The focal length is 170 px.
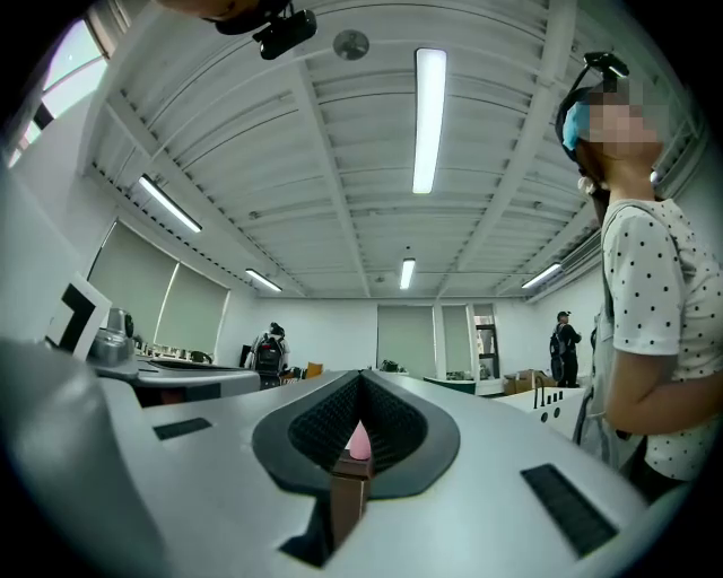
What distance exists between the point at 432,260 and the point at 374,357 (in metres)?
2.77

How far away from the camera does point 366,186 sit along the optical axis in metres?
1.79

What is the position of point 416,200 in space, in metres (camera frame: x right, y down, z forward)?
(0.655, -1.073, 1.913)

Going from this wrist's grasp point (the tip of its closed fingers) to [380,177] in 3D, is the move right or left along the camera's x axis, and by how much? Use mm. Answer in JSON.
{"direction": "right", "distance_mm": 194}

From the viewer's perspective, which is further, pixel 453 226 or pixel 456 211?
pixel 453 226

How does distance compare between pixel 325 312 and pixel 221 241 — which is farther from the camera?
pixel 325 312

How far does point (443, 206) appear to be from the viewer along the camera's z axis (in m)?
1.94

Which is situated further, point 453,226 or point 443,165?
point 453,226

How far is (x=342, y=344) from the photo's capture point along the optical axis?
14.449 feet

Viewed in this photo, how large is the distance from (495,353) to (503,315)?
1128 mm

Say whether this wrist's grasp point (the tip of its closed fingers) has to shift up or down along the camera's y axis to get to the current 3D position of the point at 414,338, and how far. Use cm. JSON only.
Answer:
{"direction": "down", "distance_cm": 129.1}

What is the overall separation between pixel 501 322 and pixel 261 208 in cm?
609.1

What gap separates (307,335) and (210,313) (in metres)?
2.83

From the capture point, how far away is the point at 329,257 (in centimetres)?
326.3

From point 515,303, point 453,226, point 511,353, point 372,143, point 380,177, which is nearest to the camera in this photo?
point 372,143

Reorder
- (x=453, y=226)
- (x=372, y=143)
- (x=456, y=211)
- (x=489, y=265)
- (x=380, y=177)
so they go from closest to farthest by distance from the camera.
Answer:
(x=372, y=143), (x=380, y=177), (x=456, y=211), (x=453, y=226), (x=489, y=265)

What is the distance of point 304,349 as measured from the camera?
4.43m

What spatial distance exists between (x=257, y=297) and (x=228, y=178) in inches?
173.42

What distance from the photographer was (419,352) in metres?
4.18

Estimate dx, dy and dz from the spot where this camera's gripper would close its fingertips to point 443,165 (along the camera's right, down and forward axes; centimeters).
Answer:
(83.2, -131.0, 133.0)

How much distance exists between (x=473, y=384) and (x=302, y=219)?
4.70 meters

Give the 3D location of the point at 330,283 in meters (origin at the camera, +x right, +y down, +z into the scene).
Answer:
(-0.846, -0.096, 4.390)

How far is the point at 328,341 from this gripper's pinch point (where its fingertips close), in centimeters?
467.8

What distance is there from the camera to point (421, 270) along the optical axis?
11.621 ft

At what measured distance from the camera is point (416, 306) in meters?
4.64

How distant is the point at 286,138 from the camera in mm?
1227

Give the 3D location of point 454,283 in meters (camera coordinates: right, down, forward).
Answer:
(2.304, -0.093, 3.986)
